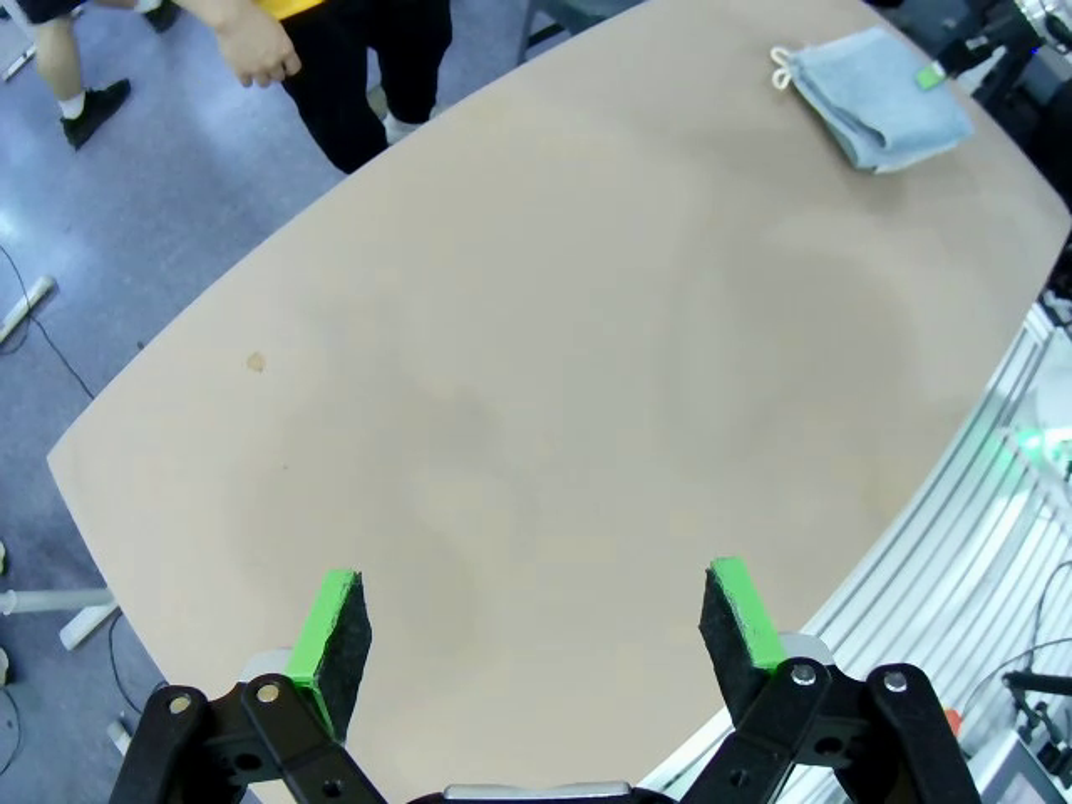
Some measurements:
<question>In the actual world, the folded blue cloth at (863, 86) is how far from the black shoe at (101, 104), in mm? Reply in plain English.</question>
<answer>They're about 2290mm apart.</answer>
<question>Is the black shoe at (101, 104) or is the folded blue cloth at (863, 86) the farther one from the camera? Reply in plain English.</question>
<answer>The black shoe, by depth.</answer>
